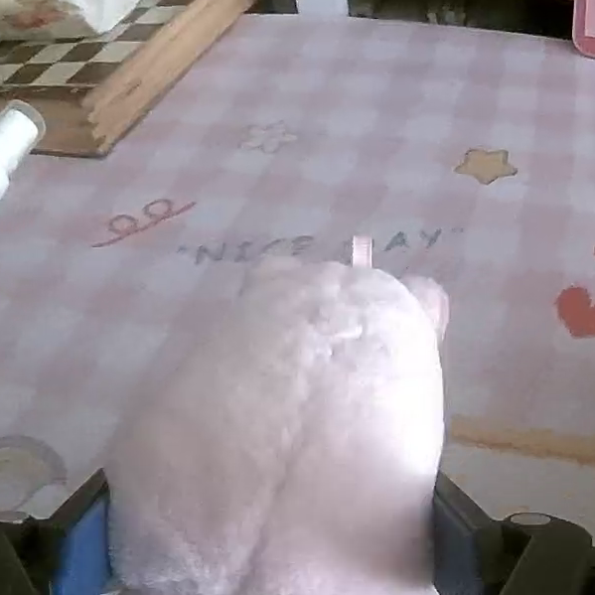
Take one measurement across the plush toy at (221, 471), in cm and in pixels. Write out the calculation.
Physical span ≈ 5.5 cm
Opposite edges: (106, 468), (435, 477)
Span in pixels = √((435 - 106)² + (477 - 468)²) = 329 px
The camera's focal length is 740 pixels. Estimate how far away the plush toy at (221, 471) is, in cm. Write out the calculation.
Distance = focal length × physical span / span in pixels = 740 × 5.5 / 329 = 12.4 cm
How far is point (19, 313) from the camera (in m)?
0.40
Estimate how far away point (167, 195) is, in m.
0.45
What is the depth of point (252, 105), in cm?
51.1
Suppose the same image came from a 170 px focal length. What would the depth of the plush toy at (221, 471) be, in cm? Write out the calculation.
Distance = focal length × physical span / span in pixels = 170 × 5.5 / 329 = 2.8 cm
